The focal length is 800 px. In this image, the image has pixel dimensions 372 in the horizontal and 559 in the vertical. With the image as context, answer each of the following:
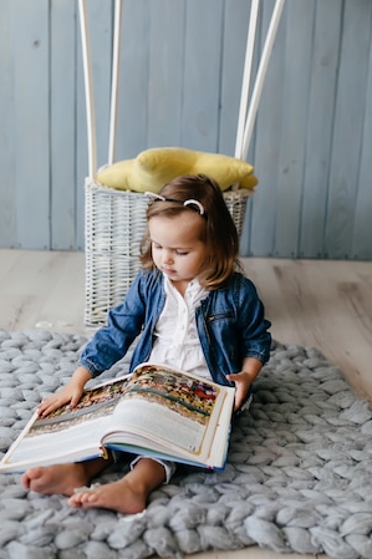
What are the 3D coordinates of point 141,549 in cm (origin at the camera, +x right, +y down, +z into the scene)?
(-6, 35, 106)

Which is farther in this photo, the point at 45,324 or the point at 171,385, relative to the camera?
the point at 45,324

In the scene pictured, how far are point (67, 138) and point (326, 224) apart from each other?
33.6 inches

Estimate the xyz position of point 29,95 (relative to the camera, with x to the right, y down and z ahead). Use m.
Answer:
(-0.48, -0.56, 2.41)

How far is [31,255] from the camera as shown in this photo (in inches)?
97.4

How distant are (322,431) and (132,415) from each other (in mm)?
403

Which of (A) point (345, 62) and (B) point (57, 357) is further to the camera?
(A) point (345, 62)

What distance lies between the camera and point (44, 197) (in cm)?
250

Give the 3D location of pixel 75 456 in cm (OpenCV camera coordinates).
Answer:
(-16, 26, 117)

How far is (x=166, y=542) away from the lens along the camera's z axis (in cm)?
107

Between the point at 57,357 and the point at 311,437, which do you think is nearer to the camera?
the point at 311,437

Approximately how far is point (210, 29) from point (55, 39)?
1.53ft

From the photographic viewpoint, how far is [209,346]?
142 centimetres

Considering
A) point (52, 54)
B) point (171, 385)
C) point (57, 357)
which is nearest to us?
point (171, 385)

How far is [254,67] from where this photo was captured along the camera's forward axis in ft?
7.67

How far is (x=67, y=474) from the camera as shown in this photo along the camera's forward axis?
117 centimetres

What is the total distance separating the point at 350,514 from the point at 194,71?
1.57 m

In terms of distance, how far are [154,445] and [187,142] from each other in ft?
4.71

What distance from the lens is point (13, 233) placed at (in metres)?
2.54

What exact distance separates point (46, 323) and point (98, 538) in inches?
35.2

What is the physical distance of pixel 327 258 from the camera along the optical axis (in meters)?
2.55

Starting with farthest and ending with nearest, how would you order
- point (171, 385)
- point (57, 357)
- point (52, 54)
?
1. point (52, 54)
2. point (57, 357)
3. point (171, 385)

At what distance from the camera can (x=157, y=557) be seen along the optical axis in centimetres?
108
